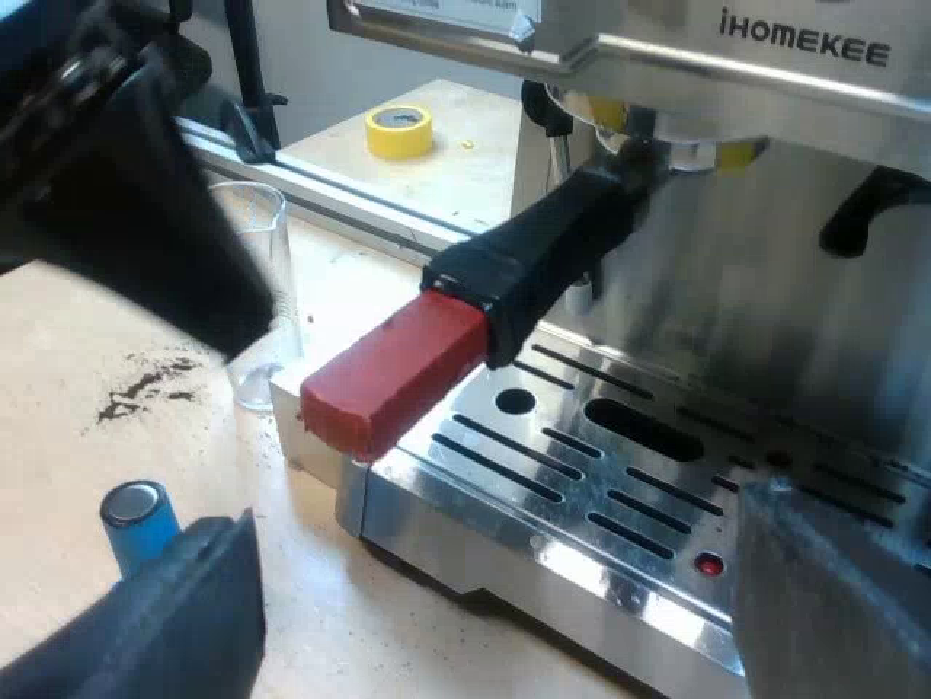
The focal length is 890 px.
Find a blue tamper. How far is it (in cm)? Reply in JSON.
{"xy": [138, 524], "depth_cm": 33.3}
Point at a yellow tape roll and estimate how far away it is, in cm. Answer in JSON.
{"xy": [397, 131], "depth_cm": 72.1}
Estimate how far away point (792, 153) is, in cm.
33.7
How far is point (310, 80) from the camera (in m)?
1.03
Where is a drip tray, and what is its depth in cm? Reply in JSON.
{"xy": [582, 481], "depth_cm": 36.3}
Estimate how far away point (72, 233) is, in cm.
21.8
